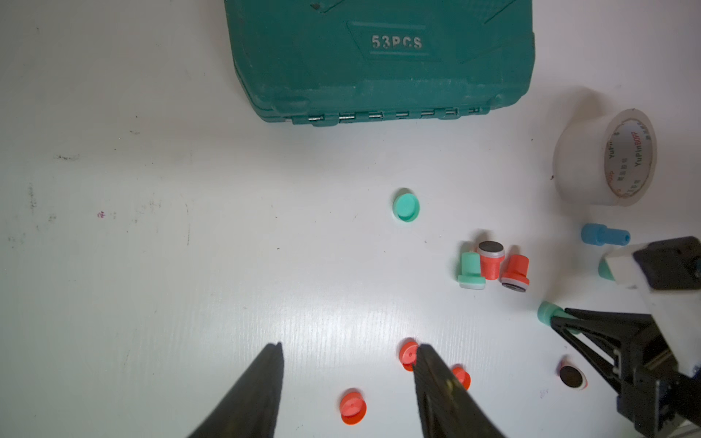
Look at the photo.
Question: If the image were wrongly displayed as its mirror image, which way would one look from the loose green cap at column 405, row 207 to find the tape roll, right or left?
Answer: Left

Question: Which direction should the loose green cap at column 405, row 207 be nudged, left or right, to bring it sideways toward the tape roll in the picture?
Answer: Right

